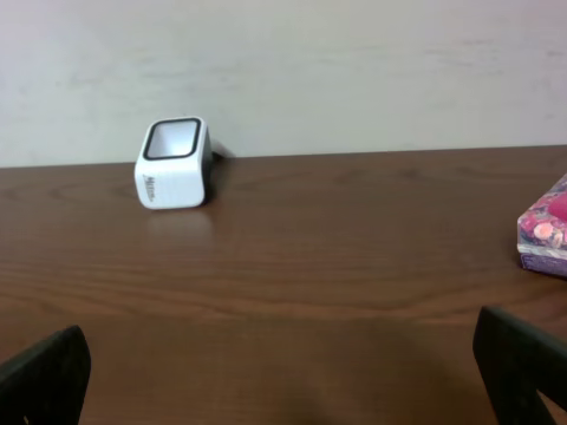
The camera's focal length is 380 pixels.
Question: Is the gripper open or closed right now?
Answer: open

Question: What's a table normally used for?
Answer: putting things on

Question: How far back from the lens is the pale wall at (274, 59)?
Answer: The pale wall at (274, 59) sits about 0.548 m away.

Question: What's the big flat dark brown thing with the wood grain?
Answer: a wooden table top

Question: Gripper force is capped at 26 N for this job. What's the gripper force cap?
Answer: 26 N

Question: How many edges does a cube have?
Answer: A cube has 12 edges.

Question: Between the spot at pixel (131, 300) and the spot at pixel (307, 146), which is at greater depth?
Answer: My answer is the spot at pixel (307, 146).

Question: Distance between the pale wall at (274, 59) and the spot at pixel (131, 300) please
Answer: I'd say 0.381 m.

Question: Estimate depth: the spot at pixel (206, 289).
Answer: Roughly 0.365 m from the viewpoint.

